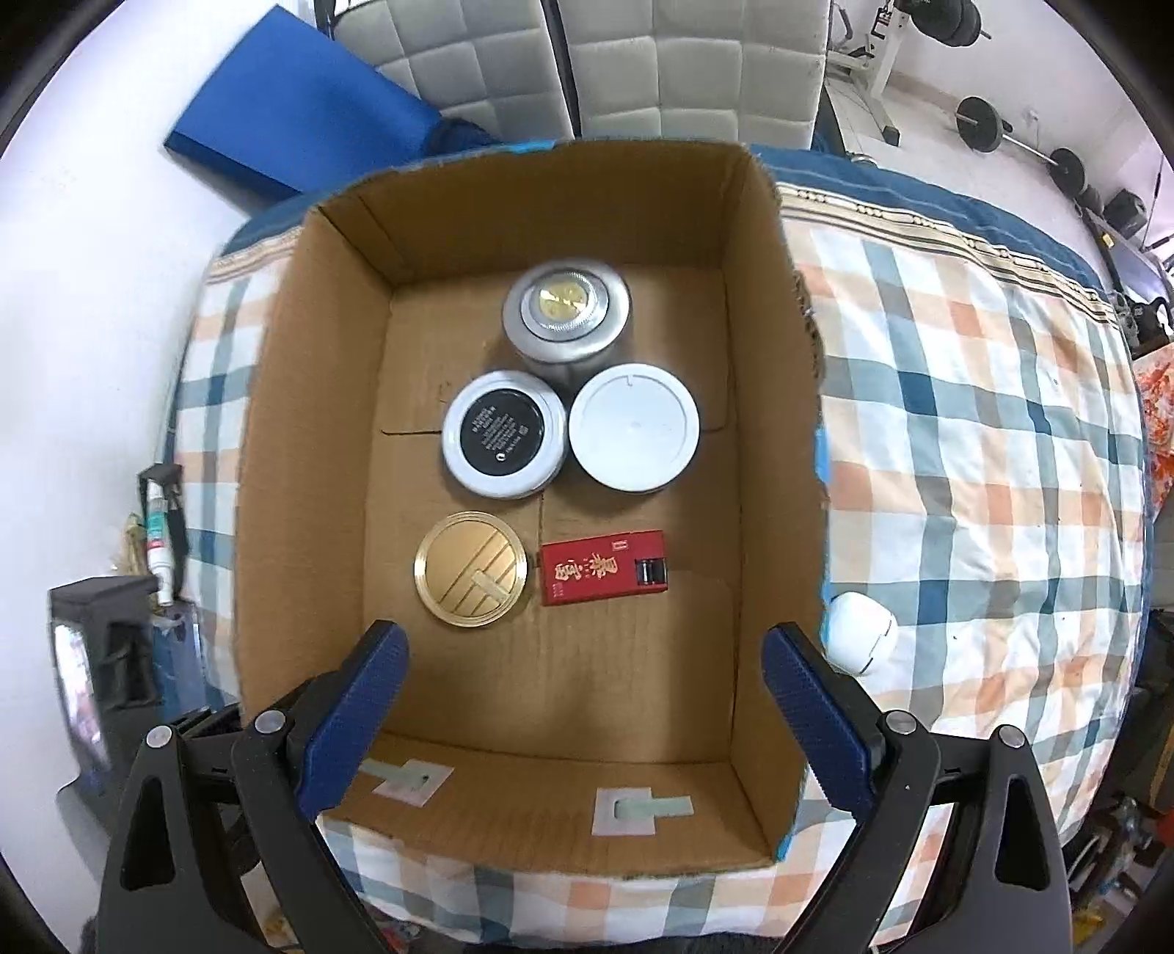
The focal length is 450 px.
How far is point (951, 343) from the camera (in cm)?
23.8
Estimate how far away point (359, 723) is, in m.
0.077
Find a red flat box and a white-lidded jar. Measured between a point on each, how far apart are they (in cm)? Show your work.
Red flat box: at (604, 566), depth ≈ 24.4 cm
White-lidded jar: at (636, 424), depth ≈ 22.4 cm
Difference across the image ≈ 7.6 cm
Depth difference = 24.4 - 22.4 = 2.0 cm
Distance = sqrt(difference across the image^2 + depth difference^2) = sqrt(7.6^2 + 2.0^2) = 7.9 cm
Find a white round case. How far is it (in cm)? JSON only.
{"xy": [862, 630], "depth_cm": 22.0}
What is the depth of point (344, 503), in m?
0.251
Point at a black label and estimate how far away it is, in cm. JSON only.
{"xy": [505, 433], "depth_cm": 24.3}
